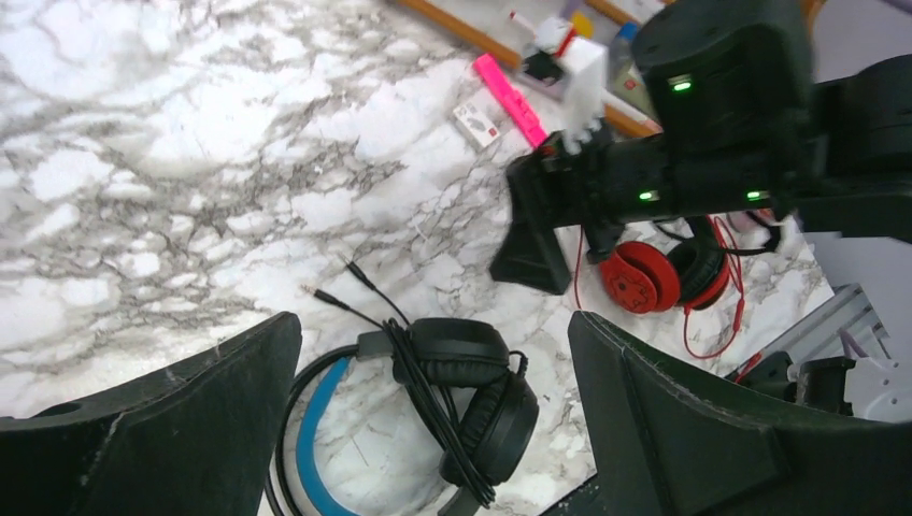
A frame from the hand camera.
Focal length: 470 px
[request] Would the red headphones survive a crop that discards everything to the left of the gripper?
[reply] Yes
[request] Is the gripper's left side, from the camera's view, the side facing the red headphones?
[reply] No
